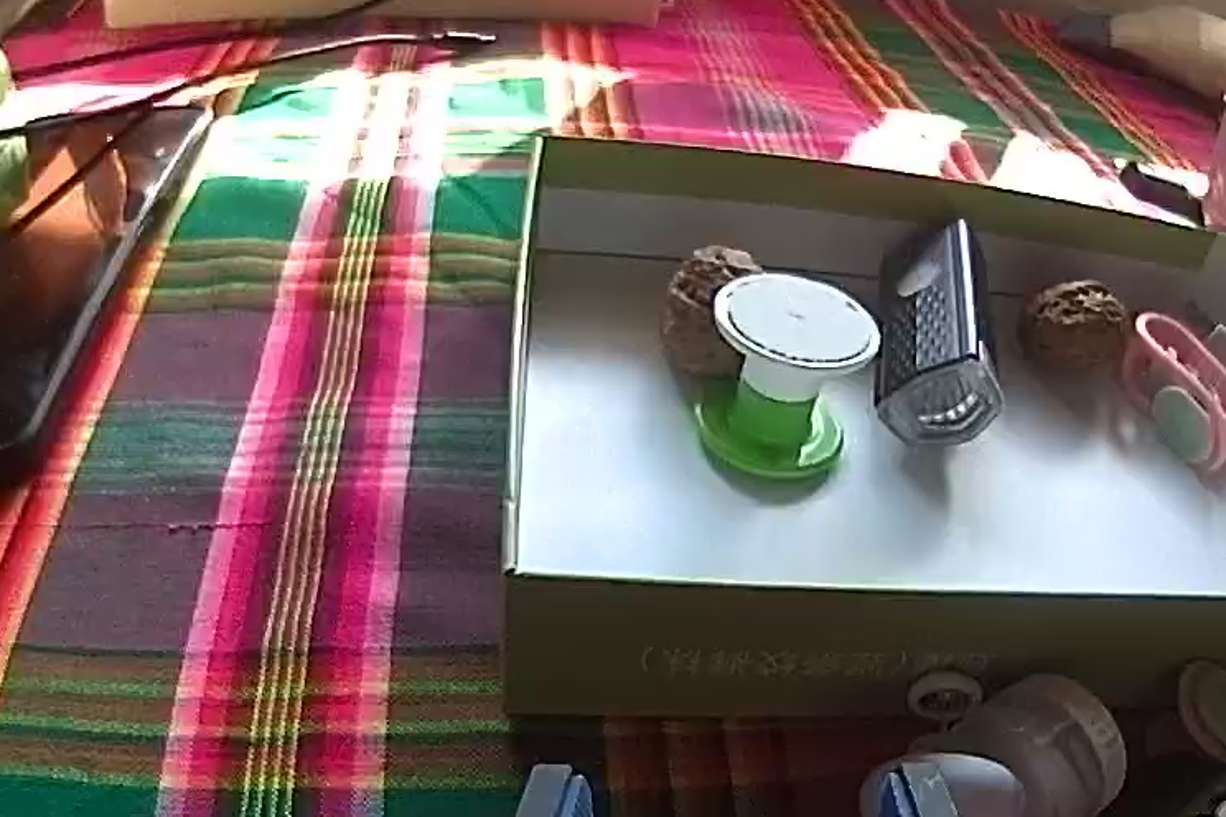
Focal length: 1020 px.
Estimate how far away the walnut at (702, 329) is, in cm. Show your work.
True size ≈ 3.0 cm
Edges: (693, 376), (720, 246)
Size in pixels = √((720 − 693)² + (376 − 246)²) = 133 px
Distance = focal length × true size / size in pixels = 1020 × 3.0 / 133 = 23.0 cm
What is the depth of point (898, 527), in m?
0.214
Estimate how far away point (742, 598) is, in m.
0.148
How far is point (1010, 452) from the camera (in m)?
0.239
